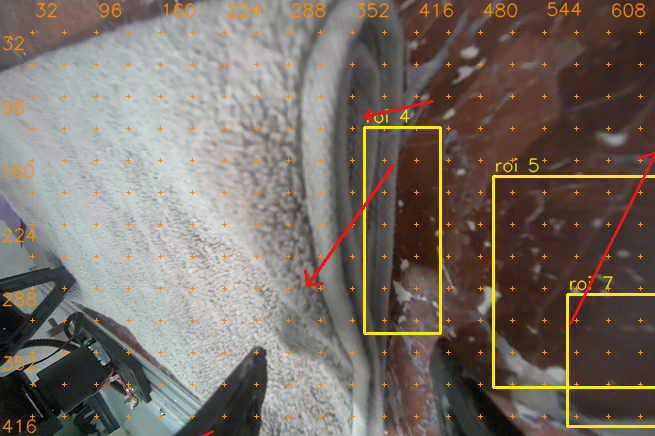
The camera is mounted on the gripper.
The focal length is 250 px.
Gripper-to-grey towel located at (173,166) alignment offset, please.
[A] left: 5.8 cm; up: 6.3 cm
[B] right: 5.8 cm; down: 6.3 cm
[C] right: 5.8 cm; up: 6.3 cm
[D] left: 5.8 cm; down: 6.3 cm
A
